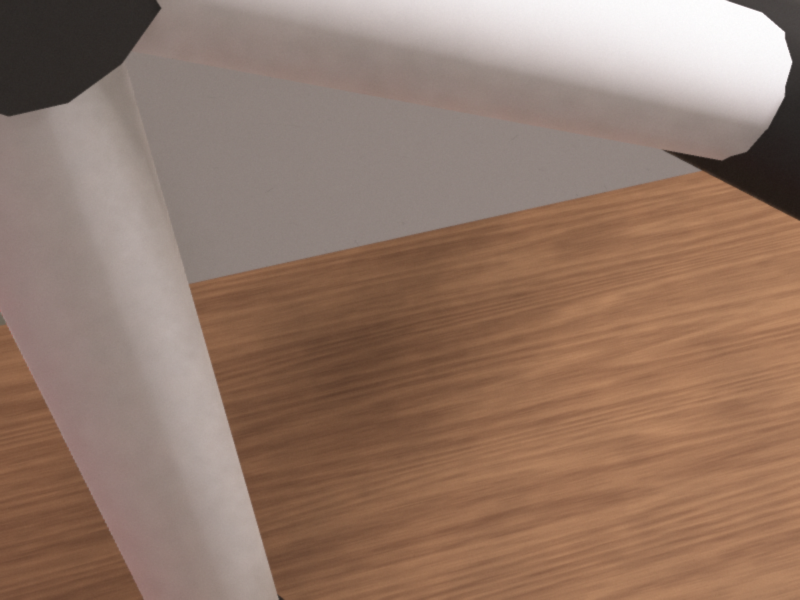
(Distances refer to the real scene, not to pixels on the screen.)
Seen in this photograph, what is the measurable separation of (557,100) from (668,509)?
16.36 inches

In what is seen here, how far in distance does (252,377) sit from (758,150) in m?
0.422

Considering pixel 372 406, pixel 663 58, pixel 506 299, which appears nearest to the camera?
pixel 663 58

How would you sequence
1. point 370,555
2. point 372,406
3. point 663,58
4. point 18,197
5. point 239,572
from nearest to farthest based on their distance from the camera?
point 18,197, point 663,58, point 239,572, point 370,555, point 372,406

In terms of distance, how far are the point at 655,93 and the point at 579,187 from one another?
1.492m

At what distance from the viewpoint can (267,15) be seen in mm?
262

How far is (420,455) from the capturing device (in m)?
0.719

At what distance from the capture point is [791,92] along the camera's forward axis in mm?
383

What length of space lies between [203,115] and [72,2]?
1.729 meters

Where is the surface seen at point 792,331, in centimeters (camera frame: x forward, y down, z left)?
(76.9, 1.9, -23.8)

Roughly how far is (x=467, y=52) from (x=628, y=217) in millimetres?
545

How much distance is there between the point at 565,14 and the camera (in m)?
0.316

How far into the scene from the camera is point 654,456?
717mm

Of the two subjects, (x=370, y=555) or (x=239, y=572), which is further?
(x=370, y=555)

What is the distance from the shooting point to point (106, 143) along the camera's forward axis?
0.272 meters

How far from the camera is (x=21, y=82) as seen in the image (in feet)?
0.751

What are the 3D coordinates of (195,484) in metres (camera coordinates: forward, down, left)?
(0.385, 0.056, 0.062)

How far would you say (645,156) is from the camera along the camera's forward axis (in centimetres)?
186.0

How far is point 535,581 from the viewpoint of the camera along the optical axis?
670 mm

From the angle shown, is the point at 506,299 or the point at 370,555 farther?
the point at 506,299

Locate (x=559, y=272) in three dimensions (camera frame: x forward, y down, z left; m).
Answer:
(0.800, -0.017, -0.101)

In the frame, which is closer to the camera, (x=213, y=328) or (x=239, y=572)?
(x=239, y=572)

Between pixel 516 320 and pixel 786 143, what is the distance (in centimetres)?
39.9
